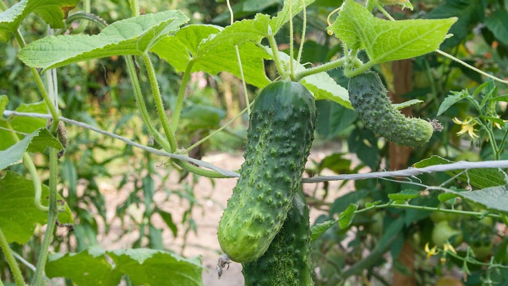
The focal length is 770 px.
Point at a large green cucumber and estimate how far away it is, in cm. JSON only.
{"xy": [269, 169], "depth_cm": 43.0}
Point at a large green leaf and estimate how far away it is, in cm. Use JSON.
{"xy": [104, 41], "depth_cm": 46.9}
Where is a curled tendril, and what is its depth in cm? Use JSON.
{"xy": [504, 80], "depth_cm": 50.6}
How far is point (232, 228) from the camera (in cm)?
41.3
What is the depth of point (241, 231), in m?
0.411
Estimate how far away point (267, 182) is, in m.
0.427
